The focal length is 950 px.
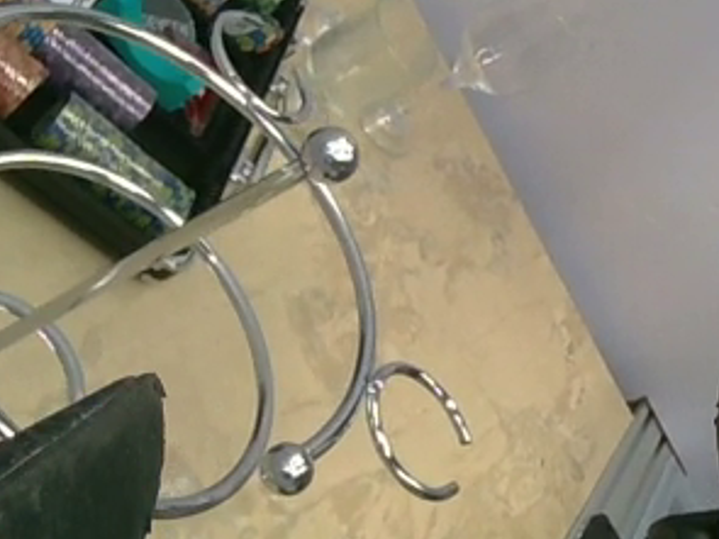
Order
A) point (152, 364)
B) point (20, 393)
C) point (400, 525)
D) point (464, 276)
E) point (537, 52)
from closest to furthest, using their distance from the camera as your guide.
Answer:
1. point (20, 393)
2. point (152, 364)
3. point (400, 525)
4. point (537, 52)
5. point (464, 276)

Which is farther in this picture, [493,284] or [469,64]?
[493,284]

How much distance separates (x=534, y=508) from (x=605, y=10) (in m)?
0.46

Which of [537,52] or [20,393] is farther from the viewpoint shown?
[537,52]

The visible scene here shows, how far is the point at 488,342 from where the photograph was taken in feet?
2.71

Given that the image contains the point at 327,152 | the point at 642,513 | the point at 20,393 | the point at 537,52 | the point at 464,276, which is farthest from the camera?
the point at 642,513

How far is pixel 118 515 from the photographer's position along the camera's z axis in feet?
0.44

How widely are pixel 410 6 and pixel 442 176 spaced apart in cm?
21.8

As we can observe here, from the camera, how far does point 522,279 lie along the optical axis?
2.986 ft

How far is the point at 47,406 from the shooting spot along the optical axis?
0.50 m

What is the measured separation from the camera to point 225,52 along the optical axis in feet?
2.22

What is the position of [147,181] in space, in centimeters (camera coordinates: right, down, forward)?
(-11.5, -4.9, 54.2)

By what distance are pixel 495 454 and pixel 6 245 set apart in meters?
0.42

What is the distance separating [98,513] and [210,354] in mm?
467

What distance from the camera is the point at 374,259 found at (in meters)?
0.75

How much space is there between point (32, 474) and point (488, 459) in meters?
0.68

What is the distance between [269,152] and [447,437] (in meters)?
0.25

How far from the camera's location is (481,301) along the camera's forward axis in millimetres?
840

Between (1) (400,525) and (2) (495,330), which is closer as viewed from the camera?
(1) (400,525)

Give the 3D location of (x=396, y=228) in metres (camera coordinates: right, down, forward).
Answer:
(0.032, -0.034, 0.782)

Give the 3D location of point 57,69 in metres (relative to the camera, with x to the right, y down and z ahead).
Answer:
(-0.163, -0.109, 0.540)

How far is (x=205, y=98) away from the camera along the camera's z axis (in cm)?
64.6

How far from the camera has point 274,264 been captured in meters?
0.66
